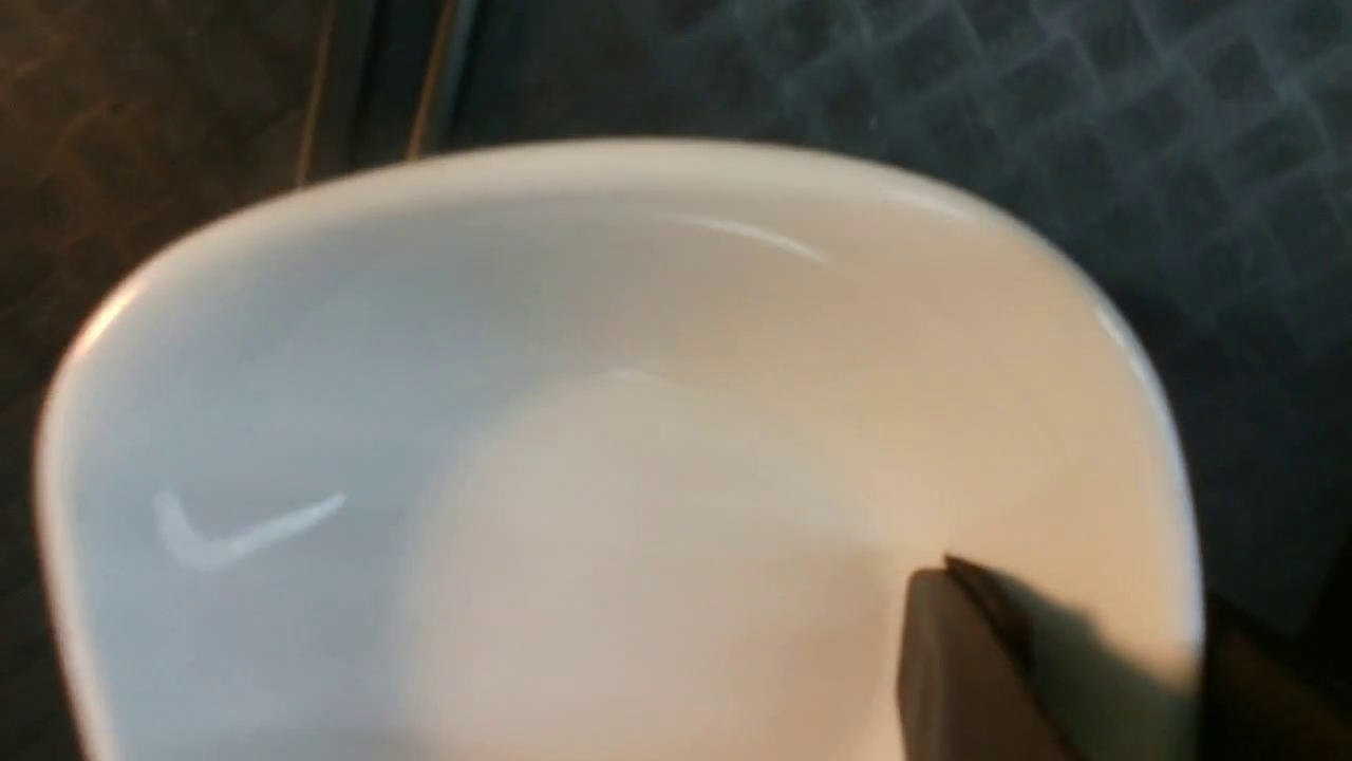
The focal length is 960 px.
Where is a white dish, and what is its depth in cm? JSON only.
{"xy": [532, 429], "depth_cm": 10.8}
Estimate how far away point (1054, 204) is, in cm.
11.9
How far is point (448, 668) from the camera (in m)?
0.118
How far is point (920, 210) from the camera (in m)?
0.083
